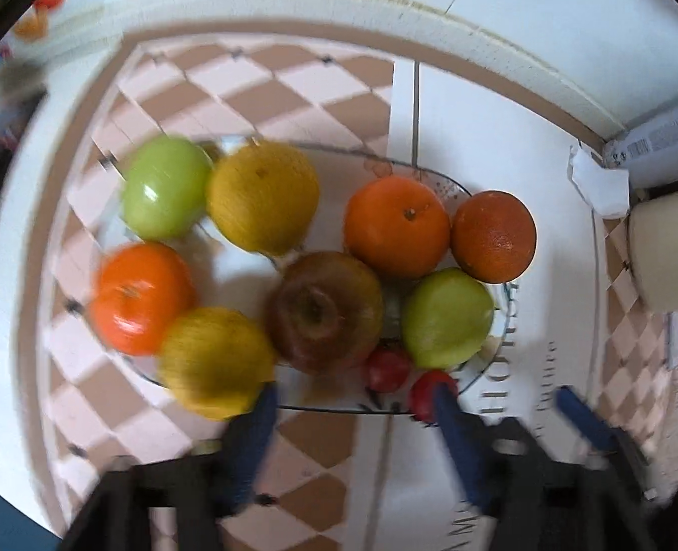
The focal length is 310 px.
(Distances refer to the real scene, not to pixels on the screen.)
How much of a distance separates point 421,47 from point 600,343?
0.359 meters

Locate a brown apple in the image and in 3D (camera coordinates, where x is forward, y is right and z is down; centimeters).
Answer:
[325, 311], at (13.2, -0.6, 1.5)

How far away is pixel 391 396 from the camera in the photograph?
171mm

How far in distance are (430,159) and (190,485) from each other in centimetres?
24.5

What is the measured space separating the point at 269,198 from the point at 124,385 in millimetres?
164

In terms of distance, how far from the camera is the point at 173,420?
0.170 meters

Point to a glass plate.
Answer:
[458,191]

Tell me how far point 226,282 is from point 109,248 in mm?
85

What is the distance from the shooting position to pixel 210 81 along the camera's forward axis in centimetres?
20.6

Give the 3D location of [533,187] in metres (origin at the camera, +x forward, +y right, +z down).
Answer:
(0.239, 0.179, -0.088)

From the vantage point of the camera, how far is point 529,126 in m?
0.252

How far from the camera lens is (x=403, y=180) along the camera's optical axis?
0.164 metres

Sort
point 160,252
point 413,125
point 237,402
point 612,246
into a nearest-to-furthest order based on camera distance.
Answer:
point 237,402, point 160,252, point 413,125, point 612,246

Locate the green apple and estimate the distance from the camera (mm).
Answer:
[448,319], 149 mm

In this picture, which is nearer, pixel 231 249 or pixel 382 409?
pixel 382 409

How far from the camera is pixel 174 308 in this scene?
5.37 inches

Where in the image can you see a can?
[674, 135]

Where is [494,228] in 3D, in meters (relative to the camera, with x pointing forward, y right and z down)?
(0.146, 0.081, -0.026)

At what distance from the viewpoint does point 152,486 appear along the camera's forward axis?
5.8cm

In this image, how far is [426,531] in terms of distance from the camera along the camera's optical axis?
0.182 m

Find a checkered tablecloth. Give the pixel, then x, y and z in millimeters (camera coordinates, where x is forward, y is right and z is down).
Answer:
[312,447], at (182, -19, 114)

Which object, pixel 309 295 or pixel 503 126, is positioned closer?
pixel 309 295
